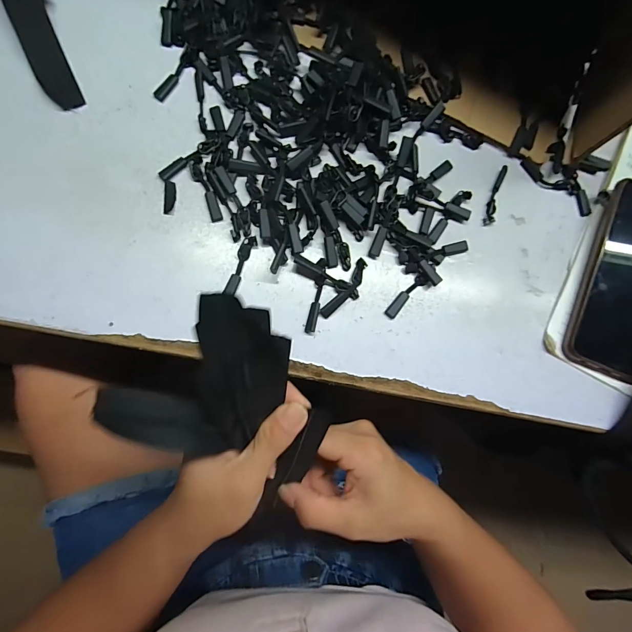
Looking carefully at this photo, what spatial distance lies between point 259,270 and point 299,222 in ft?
0.171

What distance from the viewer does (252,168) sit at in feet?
0.939

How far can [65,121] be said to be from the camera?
278 millimetres

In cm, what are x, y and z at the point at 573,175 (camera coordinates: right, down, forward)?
(23.6, -12.9, 32.5)

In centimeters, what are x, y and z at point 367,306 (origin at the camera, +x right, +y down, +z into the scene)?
(4.2, -0.8, 28.9)

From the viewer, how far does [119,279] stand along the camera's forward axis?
270 mm

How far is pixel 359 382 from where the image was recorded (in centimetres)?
28.2

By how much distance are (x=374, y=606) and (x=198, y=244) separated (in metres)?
0.276

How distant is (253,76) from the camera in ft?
0.991

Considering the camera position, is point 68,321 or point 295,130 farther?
point 295,130

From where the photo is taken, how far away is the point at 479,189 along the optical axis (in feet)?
1.036

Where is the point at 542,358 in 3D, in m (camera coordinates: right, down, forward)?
(0.191, 0.036, 0.299)

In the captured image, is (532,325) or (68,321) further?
(532,325)

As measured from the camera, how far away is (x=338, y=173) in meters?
0.291

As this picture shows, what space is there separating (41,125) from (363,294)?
284 mm

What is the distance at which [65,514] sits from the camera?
0.335 m

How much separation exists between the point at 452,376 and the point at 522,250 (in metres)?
0.132

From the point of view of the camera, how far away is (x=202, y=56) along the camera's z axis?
29.8 cm

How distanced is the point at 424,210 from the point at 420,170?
36 mm

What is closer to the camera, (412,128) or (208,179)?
(208,179)

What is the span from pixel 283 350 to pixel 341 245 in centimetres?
13.1
